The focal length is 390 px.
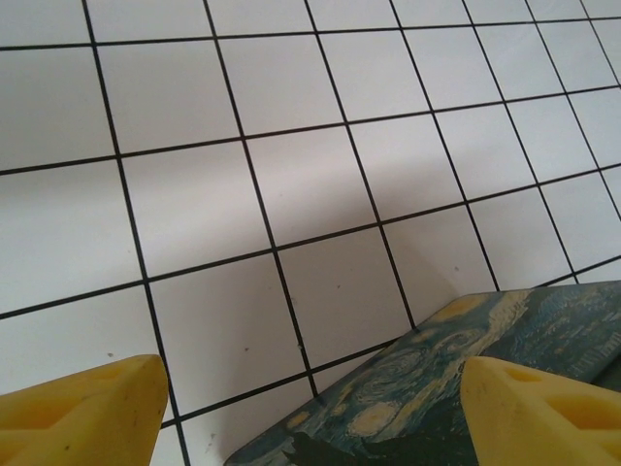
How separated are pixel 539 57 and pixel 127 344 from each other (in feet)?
1.766

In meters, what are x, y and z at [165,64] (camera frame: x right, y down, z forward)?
(-0.122, -0.145, 0.324)

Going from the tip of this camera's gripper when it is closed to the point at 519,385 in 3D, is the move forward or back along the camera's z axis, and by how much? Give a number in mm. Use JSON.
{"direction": "back", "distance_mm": 20}

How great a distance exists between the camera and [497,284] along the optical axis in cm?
36.6

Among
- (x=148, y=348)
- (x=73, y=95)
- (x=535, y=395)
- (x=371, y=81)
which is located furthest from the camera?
(x=371, y=81)

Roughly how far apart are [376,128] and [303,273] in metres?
0.160

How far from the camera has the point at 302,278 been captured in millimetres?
314

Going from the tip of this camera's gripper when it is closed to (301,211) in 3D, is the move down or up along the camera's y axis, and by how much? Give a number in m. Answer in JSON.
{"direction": "up", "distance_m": 0.055}

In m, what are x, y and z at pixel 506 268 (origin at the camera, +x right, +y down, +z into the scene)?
(0.193, 0.032, 0.373)

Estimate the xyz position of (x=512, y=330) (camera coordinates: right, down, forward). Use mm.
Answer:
(121, 56, 226)

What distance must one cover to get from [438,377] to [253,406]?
5.40 inches

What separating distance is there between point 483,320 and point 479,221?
0.473ft

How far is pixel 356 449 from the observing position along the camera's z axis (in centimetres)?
18.9

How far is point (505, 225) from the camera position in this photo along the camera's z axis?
1.263 ft

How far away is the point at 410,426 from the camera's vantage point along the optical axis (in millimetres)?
184

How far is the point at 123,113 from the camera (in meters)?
0.305

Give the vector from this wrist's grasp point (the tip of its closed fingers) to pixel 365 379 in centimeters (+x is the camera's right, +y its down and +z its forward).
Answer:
(3.9, 6.8, 17.9)

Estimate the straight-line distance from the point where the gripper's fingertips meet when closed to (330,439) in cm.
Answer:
14.4

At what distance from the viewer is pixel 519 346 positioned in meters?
0.204

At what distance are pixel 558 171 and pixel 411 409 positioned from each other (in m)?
0.357

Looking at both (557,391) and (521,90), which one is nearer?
(557,391)

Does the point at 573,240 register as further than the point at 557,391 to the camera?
Yes

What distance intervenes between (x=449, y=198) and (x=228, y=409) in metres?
0.272

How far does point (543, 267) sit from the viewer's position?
38.6cm

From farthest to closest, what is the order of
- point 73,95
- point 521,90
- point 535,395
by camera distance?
point 521,90
point 73,95
point 535,395

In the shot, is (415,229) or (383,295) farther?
(415,229)

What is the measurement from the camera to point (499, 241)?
14.90 inches
